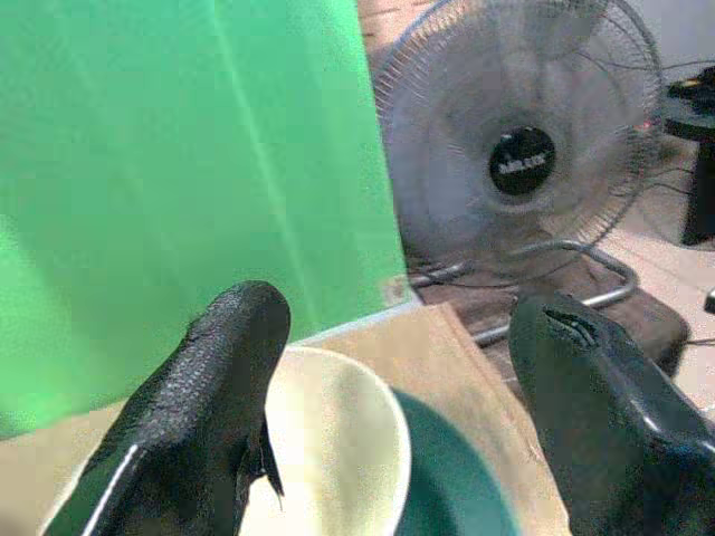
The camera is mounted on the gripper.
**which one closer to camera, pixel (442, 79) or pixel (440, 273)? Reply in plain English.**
Between pixel (442, 79) and pixel (440, 273), the one more in the foreground is pixel (442, 79).

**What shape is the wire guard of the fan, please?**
Round

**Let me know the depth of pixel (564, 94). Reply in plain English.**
The distance from the camera to pixel (564, 94) is 0.638 meters.

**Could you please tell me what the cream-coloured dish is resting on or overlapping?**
A teal round item

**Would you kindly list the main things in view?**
There is a green panel, a fan, a cream dish, a teal round item, a brown board-like surface and two dark gripper fingers.

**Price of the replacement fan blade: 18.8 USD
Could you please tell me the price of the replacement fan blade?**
The replacement fan blade costs 18.8 USD.

